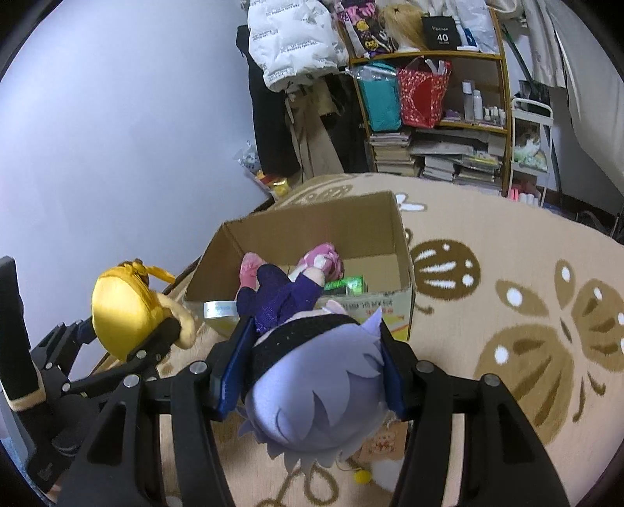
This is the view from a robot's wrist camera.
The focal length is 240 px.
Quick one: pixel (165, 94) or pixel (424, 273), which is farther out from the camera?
pixel (165, 94)
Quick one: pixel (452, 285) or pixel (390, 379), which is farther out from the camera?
pixel (452, 285)
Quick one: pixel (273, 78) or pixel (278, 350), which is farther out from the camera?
pixel (273, 78)
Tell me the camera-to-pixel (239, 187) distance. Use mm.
approx. 1261 mm
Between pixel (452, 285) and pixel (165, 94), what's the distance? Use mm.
approx. 1292 mm
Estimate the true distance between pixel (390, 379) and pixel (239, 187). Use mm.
approx. 1337 mm
